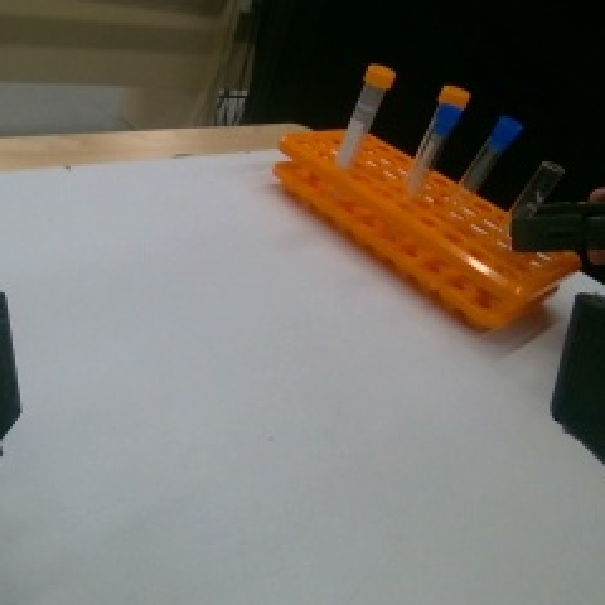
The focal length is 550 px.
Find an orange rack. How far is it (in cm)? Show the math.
Location: (437, 233)
Edge pixels: (280, 140), (540, 300)
Apparent span = sqrt((540 - 280)**2 + (300 - 140)**2) = 305 px
Physical span ~ 24.2 cm
Distance from the camera = focal length * physical span / apparent span = 550 * 24.2 / 305 = 43.6 cm
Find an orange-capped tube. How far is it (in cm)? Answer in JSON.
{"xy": [381, 74], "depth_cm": 40.4}
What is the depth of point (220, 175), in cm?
50.2
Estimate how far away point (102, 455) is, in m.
0.24
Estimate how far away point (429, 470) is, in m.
0.28
